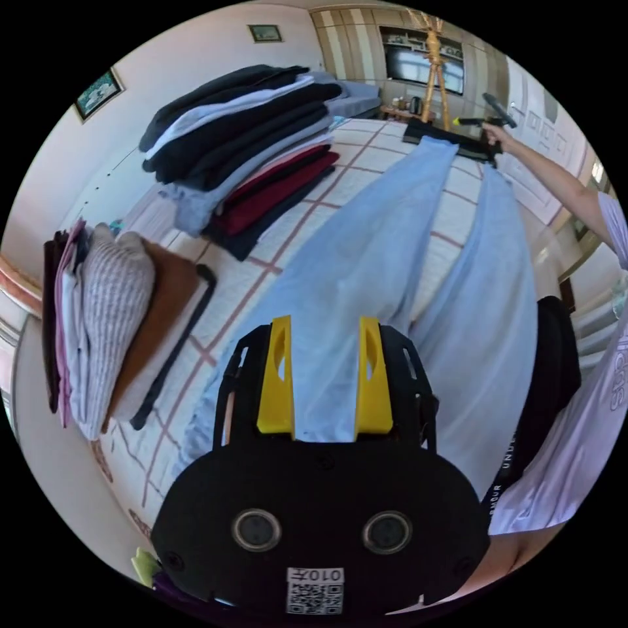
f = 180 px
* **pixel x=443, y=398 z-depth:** 218 mm
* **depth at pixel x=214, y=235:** 416 mm
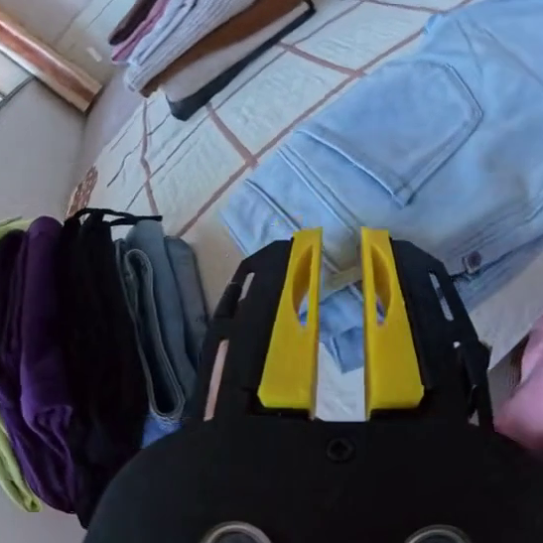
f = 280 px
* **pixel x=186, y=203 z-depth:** 536 mm
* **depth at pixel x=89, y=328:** 265 mm
